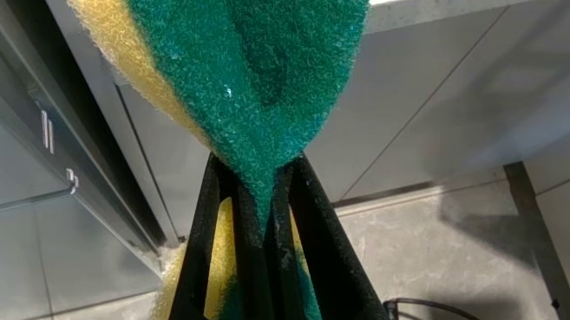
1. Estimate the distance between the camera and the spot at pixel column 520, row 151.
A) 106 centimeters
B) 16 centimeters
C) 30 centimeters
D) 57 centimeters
A
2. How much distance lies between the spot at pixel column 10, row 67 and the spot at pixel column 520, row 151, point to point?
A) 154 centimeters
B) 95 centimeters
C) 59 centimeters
B
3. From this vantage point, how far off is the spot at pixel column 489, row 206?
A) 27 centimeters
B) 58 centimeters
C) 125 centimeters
C
